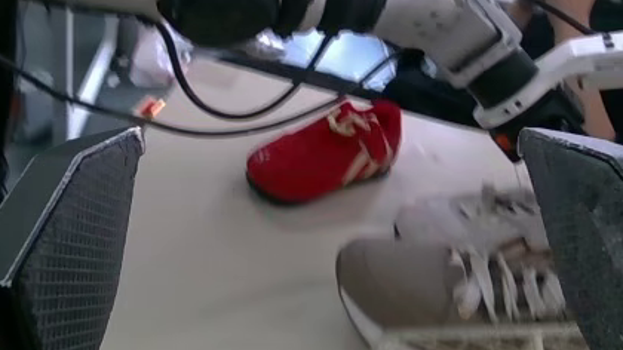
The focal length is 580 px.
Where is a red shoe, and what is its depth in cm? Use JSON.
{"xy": [347, 147], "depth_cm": 51.9}
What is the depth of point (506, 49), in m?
0.387
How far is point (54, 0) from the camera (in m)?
0.308
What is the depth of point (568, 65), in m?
0.380
